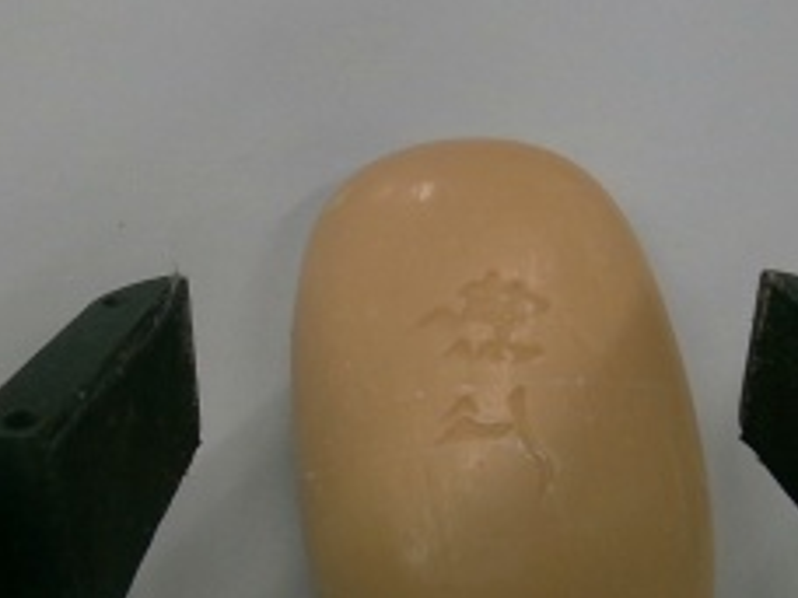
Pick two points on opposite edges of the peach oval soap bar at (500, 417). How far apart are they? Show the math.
Actual size ~ 5.5 cm
Opposite edges: (295, 417), (691, 417)
Size in the image = 691 - 295 = 396 px
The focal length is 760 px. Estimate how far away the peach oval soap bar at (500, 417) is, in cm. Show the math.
Distance = focal length * actual size / size in the image = 760 * 5.5 / 396 = 10.6 cm
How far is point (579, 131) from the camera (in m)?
0.151
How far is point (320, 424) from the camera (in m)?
0.107
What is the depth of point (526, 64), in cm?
15.9
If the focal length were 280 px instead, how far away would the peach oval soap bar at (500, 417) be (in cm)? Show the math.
Distance = focal length * actual size / size in the image = 280 * 5.5 / 396 = 3.9 cm
